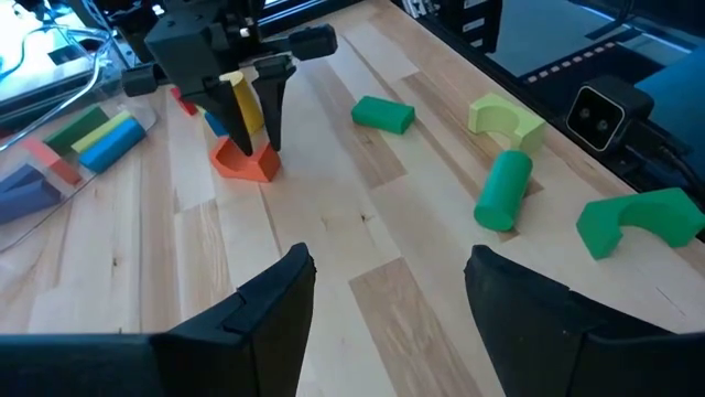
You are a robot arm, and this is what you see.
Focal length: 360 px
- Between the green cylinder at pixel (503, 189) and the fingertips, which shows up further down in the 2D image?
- In the 2D image, the fingertips appear further down.
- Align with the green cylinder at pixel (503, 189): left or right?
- Right, judging by the image.
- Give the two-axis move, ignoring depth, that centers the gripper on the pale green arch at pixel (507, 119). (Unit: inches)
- Adjust 4.9 inches to the right and 0.6 inches up.
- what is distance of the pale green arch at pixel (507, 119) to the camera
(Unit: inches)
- Approximately 12.5 inches.
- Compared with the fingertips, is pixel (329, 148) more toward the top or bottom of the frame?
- Pixel (329, 148) is closer to the top edge than the fingertips.
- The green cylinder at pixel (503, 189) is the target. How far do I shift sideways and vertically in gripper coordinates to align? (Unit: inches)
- The in-plane displacement from the gripper axis to the green cylinder at pixel (503, 189) amounts to 3.9 inches to the right and 1.0 inches down.
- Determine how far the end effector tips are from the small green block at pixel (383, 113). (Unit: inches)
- Looks like 10.8 inches.
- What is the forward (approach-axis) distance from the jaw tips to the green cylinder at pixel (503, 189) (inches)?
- Around 6.2 inches to go.
